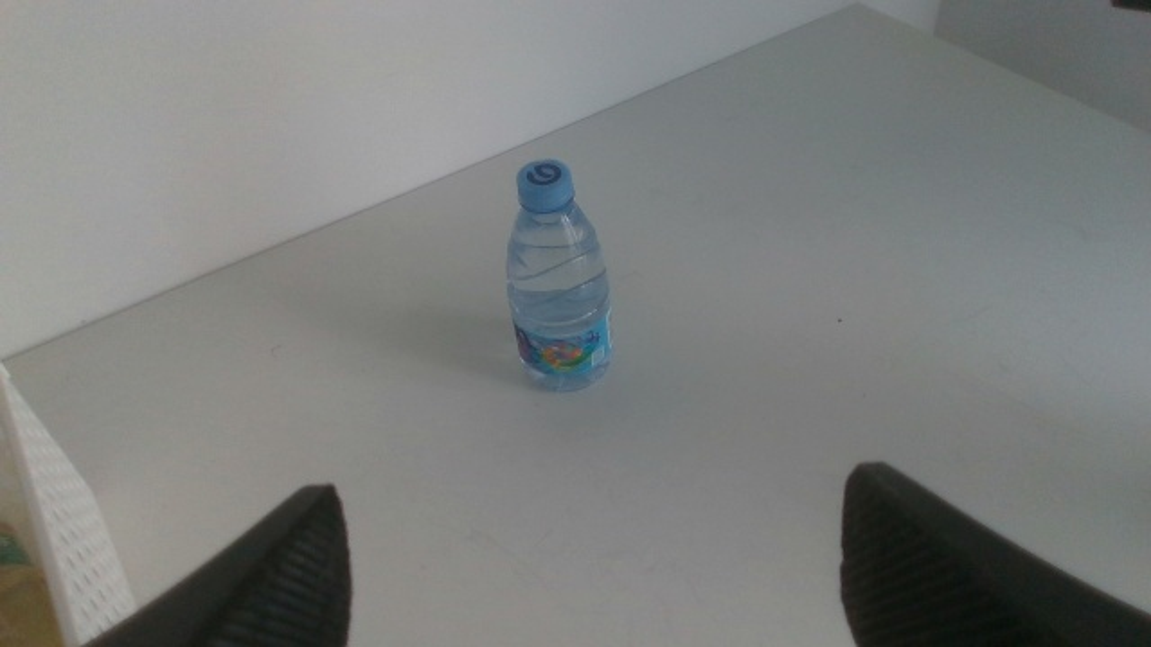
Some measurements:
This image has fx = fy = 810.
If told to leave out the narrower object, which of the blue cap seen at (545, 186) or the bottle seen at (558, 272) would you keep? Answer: The bottle
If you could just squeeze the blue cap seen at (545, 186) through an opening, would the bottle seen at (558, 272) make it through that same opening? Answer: No
